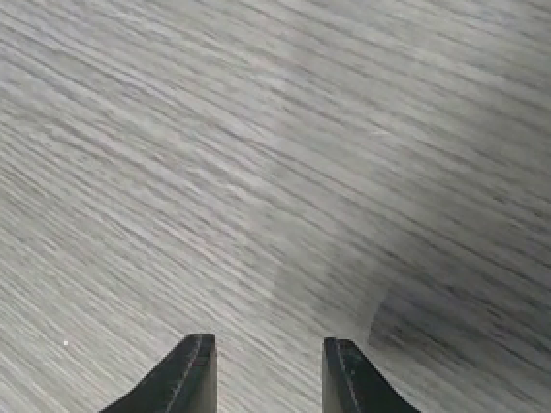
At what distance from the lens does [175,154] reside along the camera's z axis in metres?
0.17

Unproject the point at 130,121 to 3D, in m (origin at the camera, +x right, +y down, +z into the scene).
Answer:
(-0.033, -0.019, 0.177)

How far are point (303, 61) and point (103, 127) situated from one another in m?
0.06

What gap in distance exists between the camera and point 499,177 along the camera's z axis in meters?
0.12

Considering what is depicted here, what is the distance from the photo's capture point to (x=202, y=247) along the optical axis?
0.17 meters

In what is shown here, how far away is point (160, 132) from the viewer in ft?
0.56

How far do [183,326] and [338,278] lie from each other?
0.05 metres

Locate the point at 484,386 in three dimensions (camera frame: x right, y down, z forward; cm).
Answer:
(3.8, 3.3, 13.6)

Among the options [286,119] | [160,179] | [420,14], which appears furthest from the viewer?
[160,179]

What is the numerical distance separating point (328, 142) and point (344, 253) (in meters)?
0.02

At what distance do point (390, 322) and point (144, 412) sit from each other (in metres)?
0.06

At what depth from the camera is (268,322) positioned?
0.548ft

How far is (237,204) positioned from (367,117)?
1.54 inches

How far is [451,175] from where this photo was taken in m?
0.13

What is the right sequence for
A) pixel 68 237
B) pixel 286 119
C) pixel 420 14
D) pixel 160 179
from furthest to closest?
1. pixel 68 237
2. pixel 160 179
3. pixel 286 119
4. pixel 420 14

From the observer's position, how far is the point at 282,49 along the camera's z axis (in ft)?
0.47

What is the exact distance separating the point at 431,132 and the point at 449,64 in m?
0.01

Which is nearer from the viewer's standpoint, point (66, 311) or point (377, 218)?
point (377, 218)

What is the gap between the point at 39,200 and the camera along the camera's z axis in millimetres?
211

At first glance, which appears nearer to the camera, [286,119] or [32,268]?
[286,119]

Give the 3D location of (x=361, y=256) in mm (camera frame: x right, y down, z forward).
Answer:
(16, 10, 145)

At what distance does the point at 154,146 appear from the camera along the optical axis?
0.17 meters

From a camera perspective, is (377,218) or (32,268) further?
(32,268)
